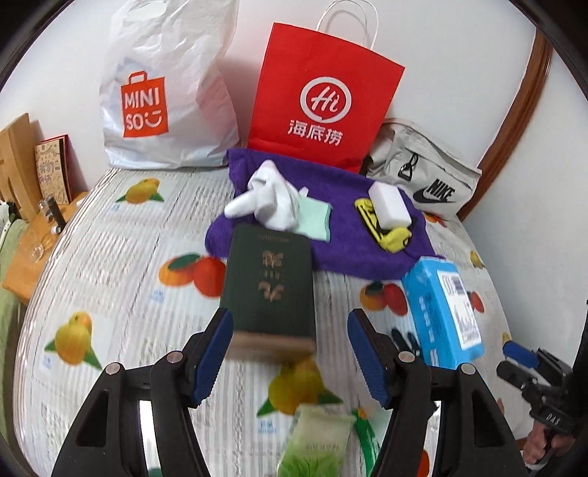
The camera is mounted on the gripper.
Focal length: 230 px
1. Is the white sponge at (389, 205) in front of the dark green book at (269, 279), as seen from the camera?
No
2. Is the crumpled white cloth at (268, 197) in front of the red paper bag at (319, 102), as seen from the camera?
Yes
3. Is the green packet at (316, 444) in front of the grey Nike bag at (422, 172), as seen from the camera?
Yes
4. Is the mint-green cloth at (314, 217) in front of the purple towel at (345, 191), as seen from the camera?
Yes
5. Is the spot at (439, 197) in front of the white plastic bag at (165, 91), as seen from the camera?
No
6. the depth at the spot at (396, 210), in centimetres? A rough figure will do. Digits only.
32
